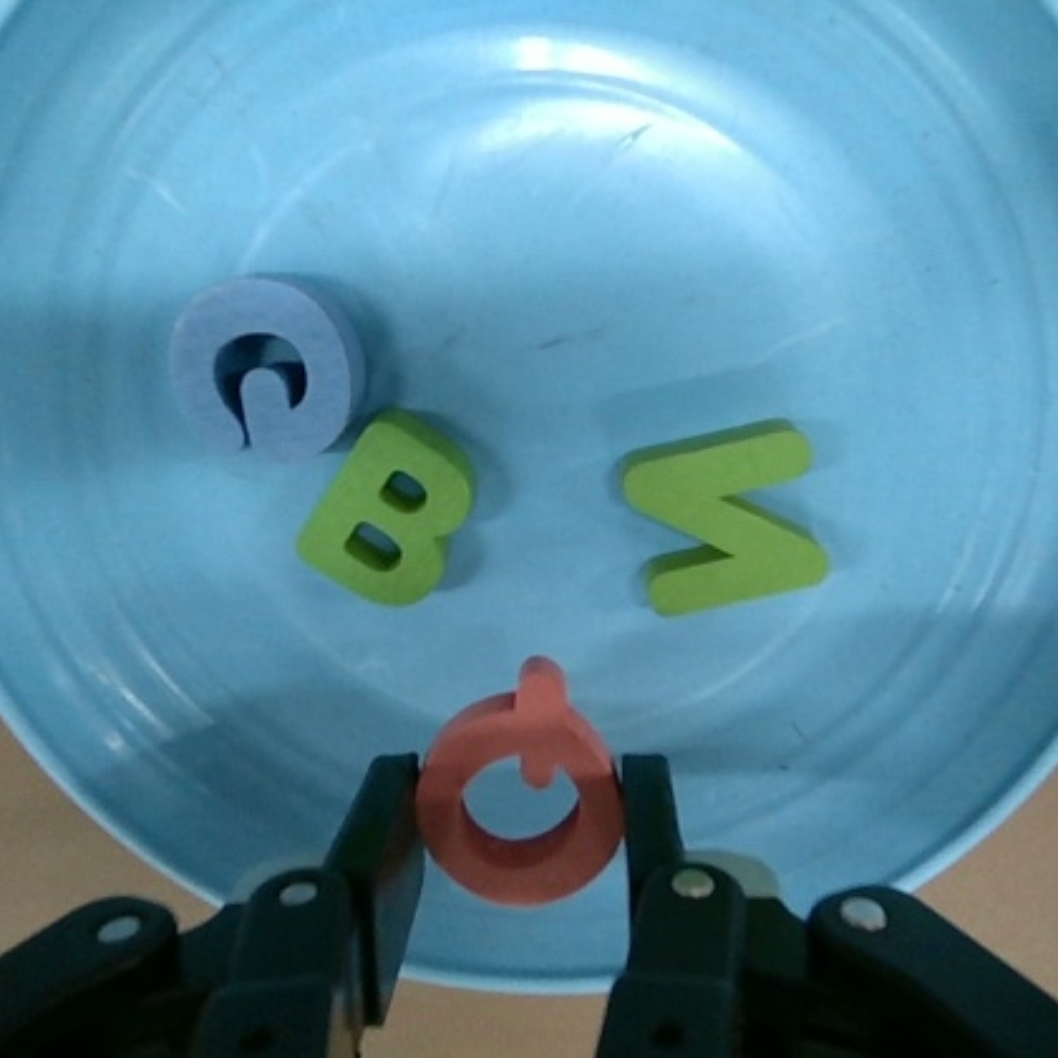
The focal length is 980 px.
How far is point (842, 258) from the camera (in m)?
0.157
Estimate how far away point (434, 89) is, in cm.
15.1
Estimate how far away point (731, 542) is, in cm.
16.6
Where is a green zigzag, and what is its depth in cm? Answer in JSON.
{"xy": [726, 515], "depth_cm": 16.4}
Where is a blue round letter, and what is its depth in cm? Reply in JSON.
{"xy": [270, 366], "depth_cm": 16.3}
